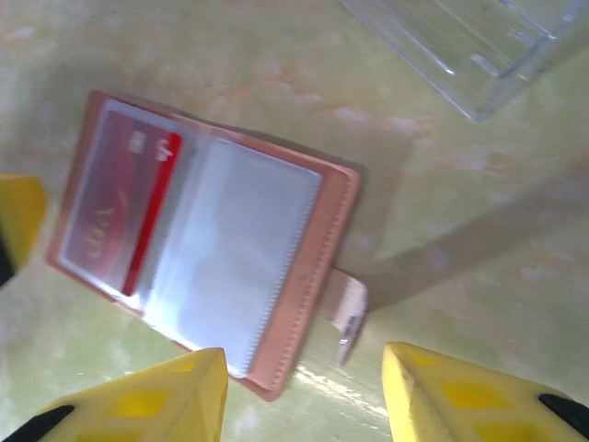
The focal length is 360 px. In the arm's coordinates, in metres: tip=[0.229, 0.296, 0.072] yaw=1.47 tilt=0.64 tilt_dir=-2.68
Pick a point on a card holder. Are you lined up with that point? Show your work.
Card holder: at (230, 249)
Going straight down, the gripper lands at: (356, 321)
Offset right in the picture ≈ -0.054 m
Offset up in the picture ≈ 0.032 m
Picture right, in the arm's axes = (cos(yaw), sin(yaw)) = (cos(1.47), sin(1.47)) = (0.101, 0.995)
Picture up, in the arm's axes = (-sin(yaw), cos(yaw)) = (-0.995, 0.101)
Move = offset right × picture right + offset up × picture up = -0.054 × (0.101, 0.995) + 0.032 × (-0.995, 0.101) = (-0.037, -0.050) m
New position = tip + move = (0.229, 0.296) + (-0.037, -0.050) = (0.192, 0.246) m
Distance to move = √((-0.037)² + (-0.050)²) = 0.062 m
Lined up (within 0.02 m)? 0.062 ≥ 0.02, so no
